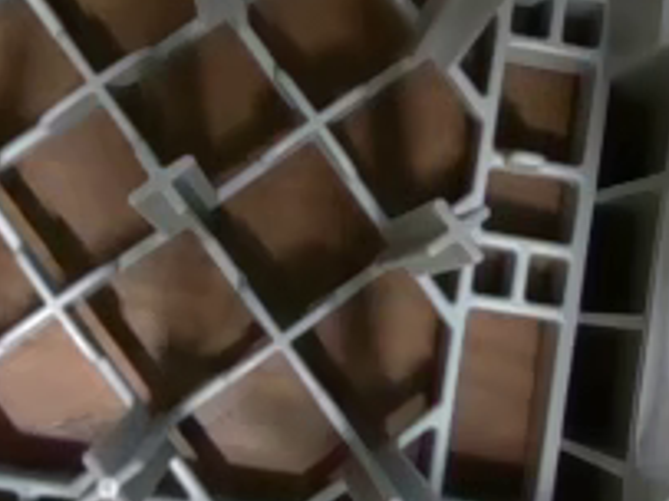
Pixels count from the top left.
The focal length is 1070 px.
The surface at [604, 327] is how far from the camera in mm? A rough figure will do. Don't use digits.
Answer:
two hundred sixty millimetres
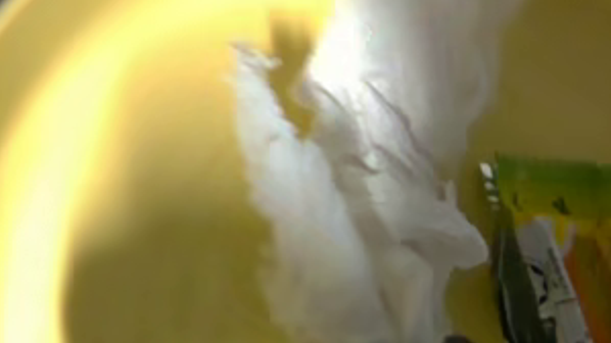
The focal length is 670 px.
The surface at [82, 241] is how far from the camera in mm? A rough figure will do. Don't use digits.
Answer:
one hundred twenty-one millimetres
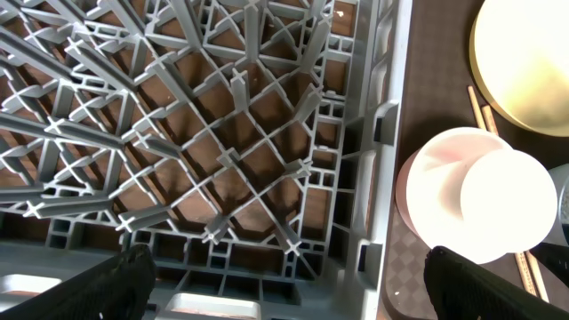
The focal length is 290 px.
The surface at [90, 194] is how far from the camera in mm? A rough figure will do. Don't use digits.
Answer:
two hundred fifty-two millimetres
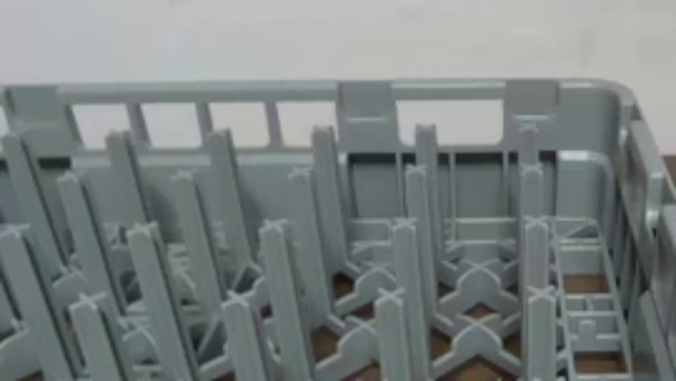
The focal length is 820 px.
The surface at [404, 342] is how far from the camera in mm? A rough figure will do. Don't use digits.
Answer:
two hundred eighty-seven millimetres
